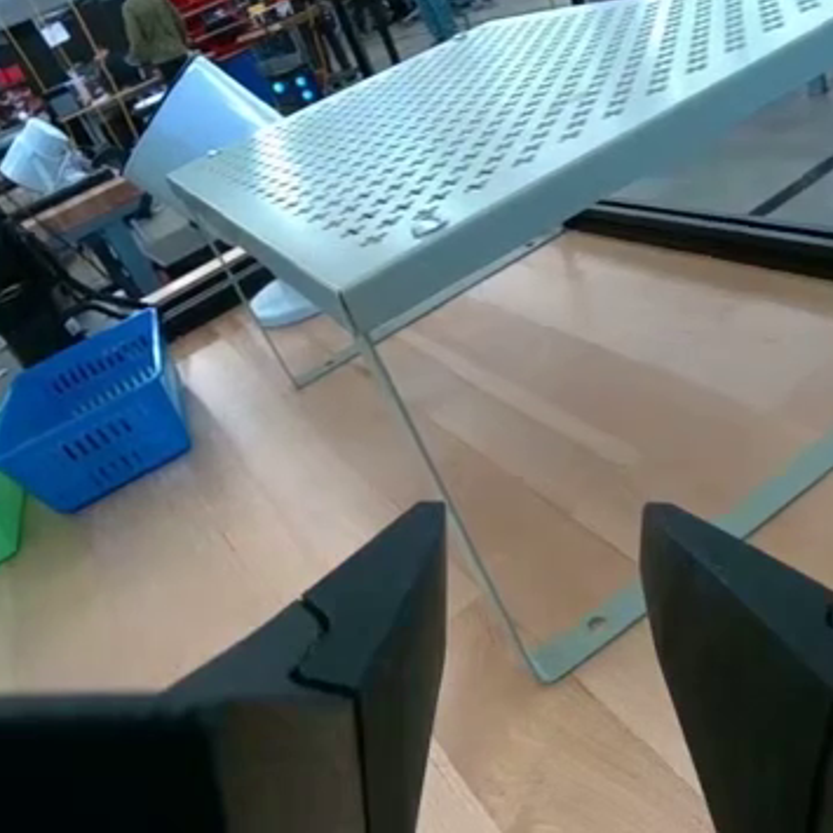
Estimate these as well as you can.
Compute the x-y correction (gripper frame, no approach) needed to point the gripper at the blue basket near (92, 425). Left by 24.3 centimetres, down by 11.4 centimetres.
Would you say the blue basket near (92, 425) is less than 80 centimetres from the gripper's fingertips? Yes.
